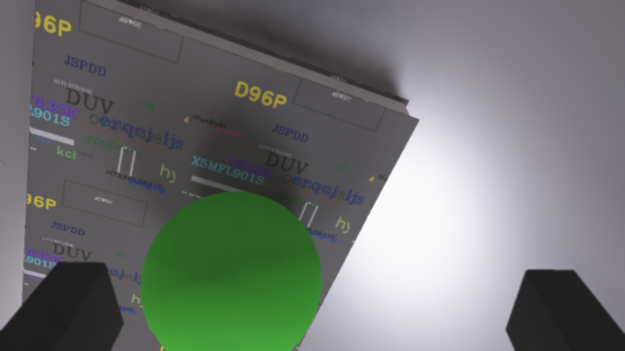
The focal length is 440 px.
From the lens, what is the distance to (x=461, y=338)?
0.27 meters

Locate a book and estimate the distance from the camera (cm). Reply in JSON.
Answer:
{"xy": [187, 140], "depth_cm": 17.4}

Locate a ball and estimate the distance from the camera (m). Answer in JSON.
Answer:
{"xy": [231, 277], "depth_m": 0.135}

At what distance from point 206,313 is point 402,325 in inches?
6.32

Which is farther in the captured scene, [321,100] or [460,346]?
[460,346]

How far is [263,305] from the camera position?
137 mm

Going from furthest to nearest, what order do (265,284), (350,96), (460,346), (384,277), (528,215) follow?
(460,346), (384,277), (528,215), (350,96), (265,284)

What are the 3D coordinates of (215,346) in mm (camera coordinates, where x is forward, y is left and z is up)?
(137, 30, -53)

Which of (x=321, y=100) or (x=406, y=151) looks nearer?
(x=321, y=100)

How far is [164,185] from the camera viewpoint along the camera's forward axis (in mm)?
185

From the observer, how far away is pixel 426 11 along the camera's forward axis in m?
0.17

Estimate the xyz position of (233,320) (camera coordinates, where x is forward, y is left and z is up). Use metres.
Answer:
(0.135, 0.024, -0.045)

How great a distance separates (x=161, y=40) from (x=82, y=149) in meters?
0.06

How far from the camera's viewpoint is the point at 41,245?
7.91 inches

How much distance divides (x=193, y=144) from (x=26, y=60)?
0.08 m

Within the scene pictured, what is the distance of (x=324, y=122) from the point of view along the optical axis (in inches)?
6.72

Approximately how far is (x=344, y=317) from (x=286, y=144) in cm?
12.9

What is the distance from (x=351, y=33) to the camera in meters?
0.17

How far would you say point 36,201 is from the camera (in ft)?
0.62
